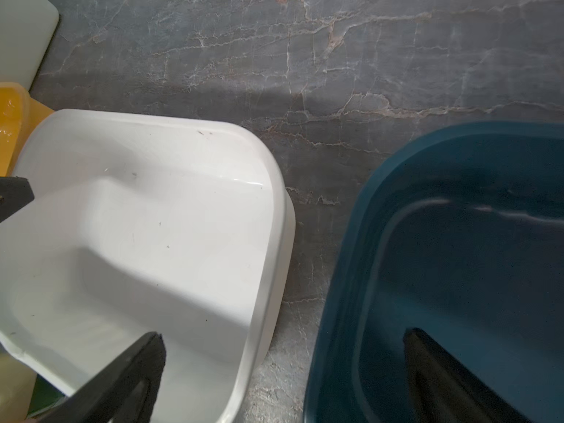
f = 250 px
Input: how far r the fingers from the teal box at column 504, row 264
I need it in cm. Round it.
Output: 13
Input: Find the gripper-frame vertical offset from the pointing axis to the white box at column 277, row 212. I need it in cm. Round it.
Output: up: 3
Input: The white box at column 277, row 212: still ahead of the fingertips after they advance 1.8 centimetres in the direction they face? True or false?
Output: true
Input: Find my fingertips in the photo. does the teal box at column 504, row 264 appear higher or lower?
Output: higher
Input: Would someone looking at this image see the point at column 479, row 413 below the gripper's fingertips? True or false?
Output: true
